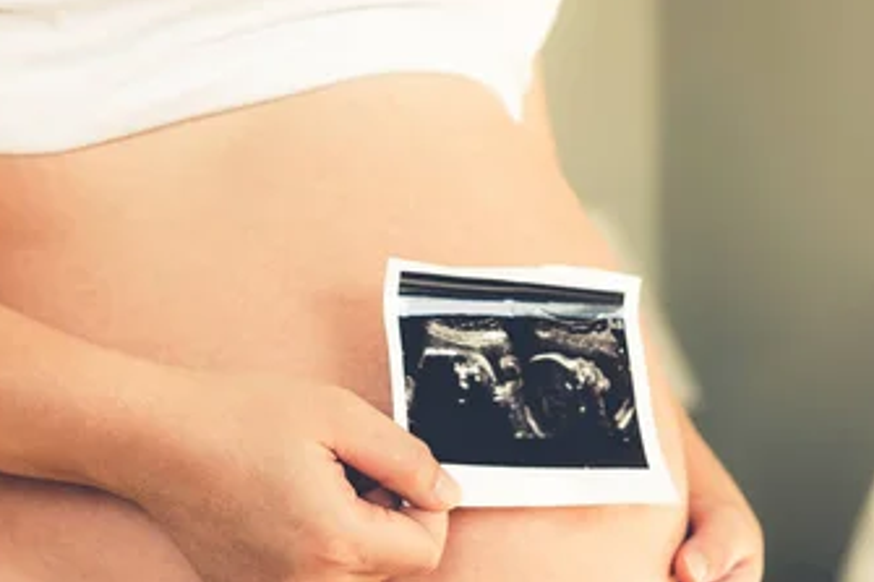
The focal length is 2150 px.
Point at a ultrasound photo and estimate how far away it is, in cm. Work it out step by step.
Pixel: (525, 382)
Opposite edges: (390, 285), (674, 494)
Span in the image = √((674 - 390)² + (494 - 285)²) = 353 px
Real span ≈ 14.5 cm
Depth = focal length × real span / span in the image = 2150 × 14.5 / 353 = 88.3 cm
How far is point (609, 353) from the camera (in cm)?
91.5
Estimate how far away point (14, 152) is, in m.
0.88
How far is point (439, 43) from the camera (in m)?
0.95
